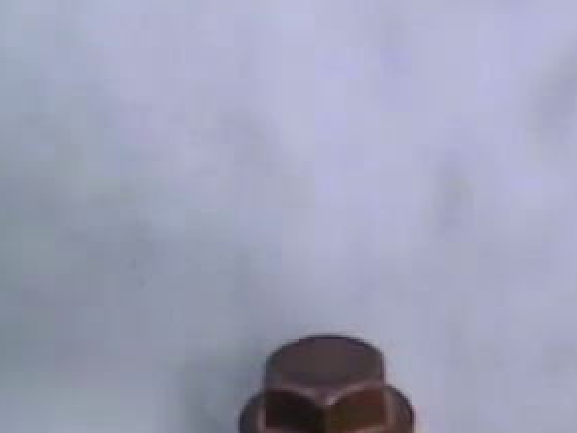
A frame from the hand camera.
Prompt: Find the depth of the point at <502, 208>. Give it in centimeters.
Response: About 11.3 centimetres.

Prompt: Tell me how far into the scene the point at <228, 43> sits, measured from the camera. Give it in centimeters.
Response: About 10.7 centimetres.

Prompt: What's the depth to the point at <427, 179> (centimeters)?
Response: About 11.2 centimetres.

Prompt: Estimate depth: the point at <557, 25>. Give it in centimeters.
Response: About 10.3 centimetres.

Prompt: What depth would a depth sensor at the camera report for the point at <356, 312> (centimeters)?
Response: About 12.0 centimetres.

